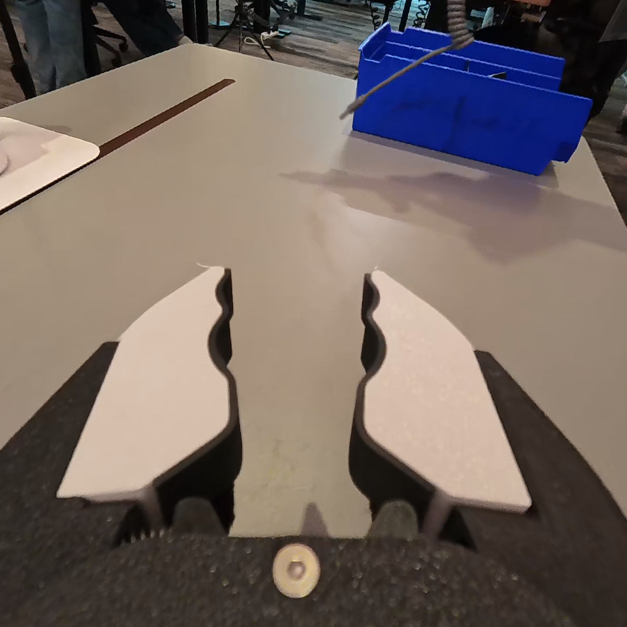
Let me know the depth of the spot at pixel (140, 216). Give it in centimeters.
35.4
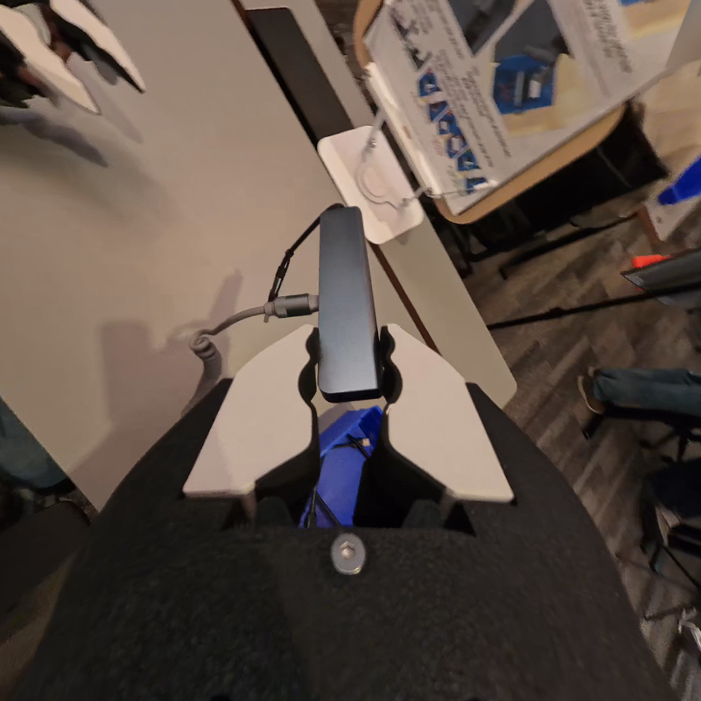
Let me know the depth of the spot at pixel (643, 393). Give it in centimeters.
173.7
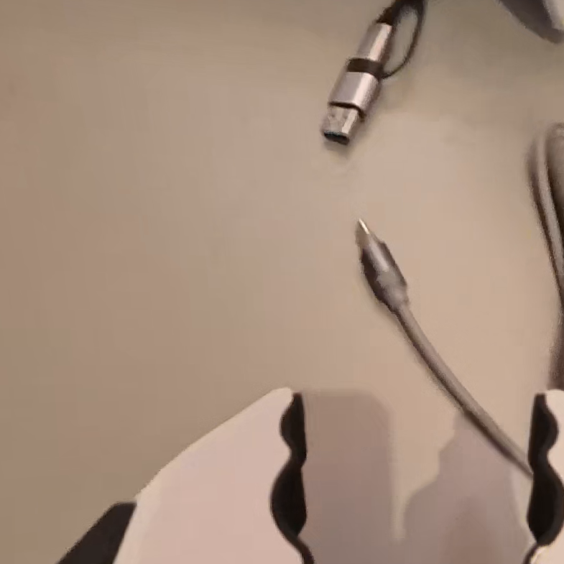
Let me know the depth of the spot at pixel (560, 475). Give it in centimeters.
8.5
